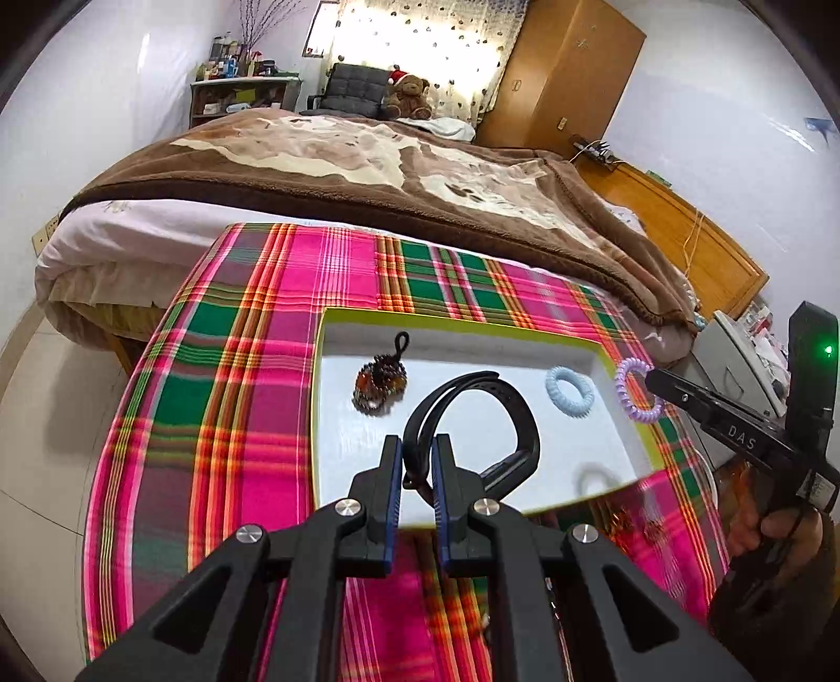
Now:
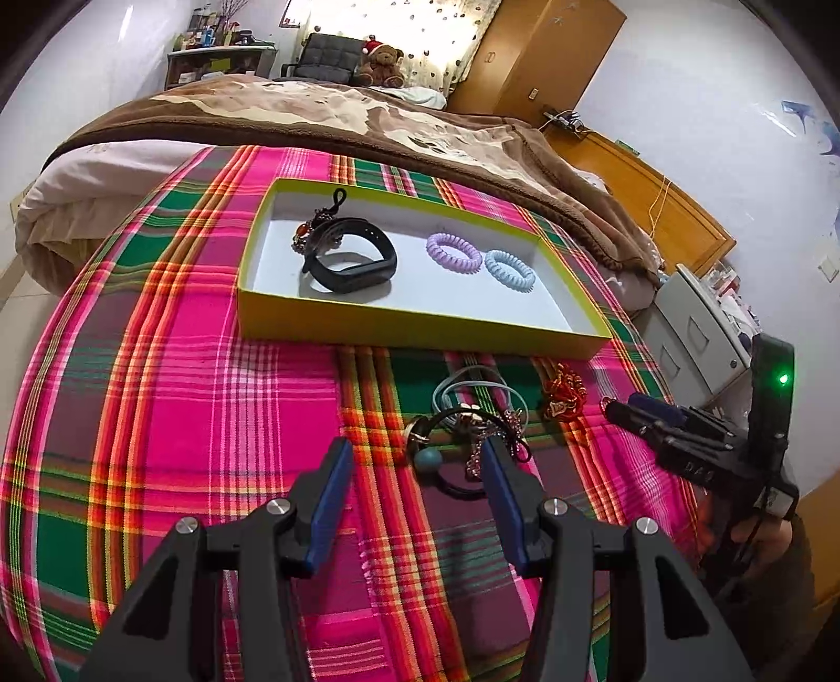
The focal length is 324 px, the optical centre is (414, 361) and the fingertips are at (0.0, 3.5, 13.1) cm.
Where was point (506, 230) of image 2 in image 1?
[567, 341]
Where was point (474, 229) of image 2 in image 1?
[536, 344]
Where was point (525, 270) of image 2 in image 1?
[585, 387]
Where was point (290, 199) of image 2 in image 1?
[344, 331]
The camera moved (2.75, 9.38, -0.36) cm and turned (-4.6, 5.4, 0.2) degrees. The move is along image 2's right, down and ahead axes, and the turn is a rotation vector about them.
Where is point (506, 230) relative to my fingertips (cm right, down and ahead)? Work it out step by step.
Same point in image 1: (567, 341)
Lens distortion: too large to triangulate
Depth ≈ 31.0 cm
Right of the camera ≈ 9.6 cm
Down from the camera ≈ -13.8 cm
From the fingertips = (right, down, depth) - fingertips = (9.6, -13.8, 31.0) - (0.0, 3.5, 13.1) = (9.6, -17.3, 17.9) cm
Between the fingers? no
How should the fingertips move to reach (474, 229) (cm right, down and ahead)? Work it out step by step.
Same point in image 1: (536, 344)
Lens distortion: too large to triangulate
Depth ≈ 30.1 cm
Right of the camera ≈ 5.9 cm
Down from the camera ≈ -13.2 cm
From the fingertips = (right, down, depth) - fingertips = (5.9, -13.2, 30.1) - (0.0, 3.5, 13.1) = (5.9, -16.7, 17.0) cm
Between the fingers? no
